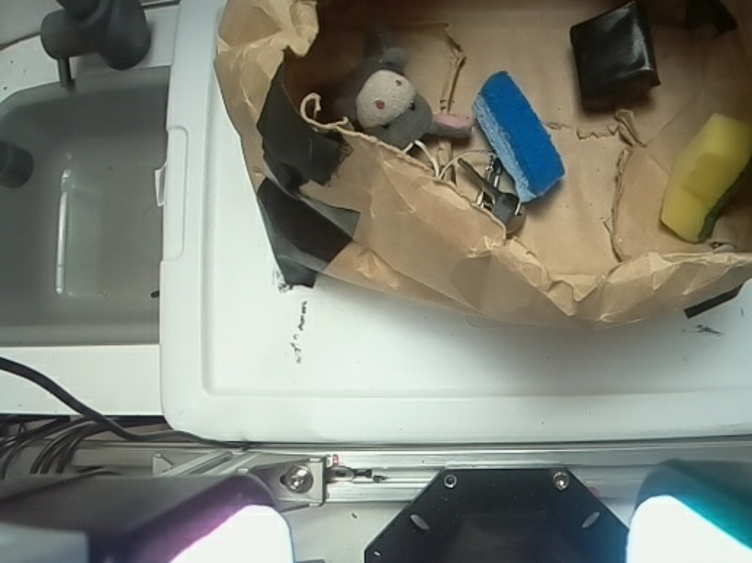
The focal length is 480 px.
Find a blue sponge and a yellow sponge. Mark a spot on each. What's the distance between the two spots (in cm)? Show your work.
Blue sponge: pixel (517, 134), depth ≈ 26.1 cm
Yellow sponge: pixel (709, 176), depth ≈ 24.0 cm
Gap across the image ≈ 10.0 cm
Depth gap = 26.1 - 24.0 = 2.1 cm
Distance = sqrt(gap across the image^2 + depth gap^2) = sqrt(10.0^2 + 2.1^2) = 10.2 cm
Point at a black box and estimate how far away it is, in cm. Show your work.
Position in the image: (616, 52)
Opposite edges: (604, 13), (622, 104)
Size in pixels = sqrt((622 - 604)^2 + (104 - 13)^2) = 93 px
Real size ≈ 5.0 cm
Depth = focal length * real size / size in pixels = 480 * 5.0 / 93 = 25.8 cm
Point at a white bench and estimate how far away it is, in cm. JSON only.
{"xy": [508, 373], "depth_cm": 27.9}
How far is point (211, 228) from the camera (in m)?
0.28
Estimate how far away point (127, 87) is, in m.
0.31
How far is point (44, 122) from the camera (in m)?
0.33
